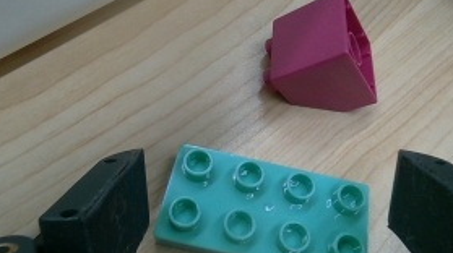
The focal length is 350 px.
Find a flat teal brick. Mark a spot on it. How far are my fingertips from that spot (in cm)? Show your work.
Where the fingertips would meet: at (266, 176), depth ≈ 11.4 cm
Flat teal brick: at (267, 214), depth ≈ 10.7 cm
Forward = object depth − fingertip depth = 10.7 − 11.4 = -0.7 cm
Right of the fingertips ≈ 0.0 cm
Down from the fingertips ≈ 1.1 cm
Straight-line distance = √(forward² + right² + down²) = √((-0.7)² + 0.0² + 1.1²) = 1.3 cm
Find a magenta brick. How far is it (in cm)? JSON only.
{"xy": [325, 55], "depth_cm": 11.6}
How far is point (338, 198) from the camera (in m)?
0.107
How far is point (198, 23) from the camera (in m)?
0.152
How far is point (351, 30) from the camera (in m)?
0.137
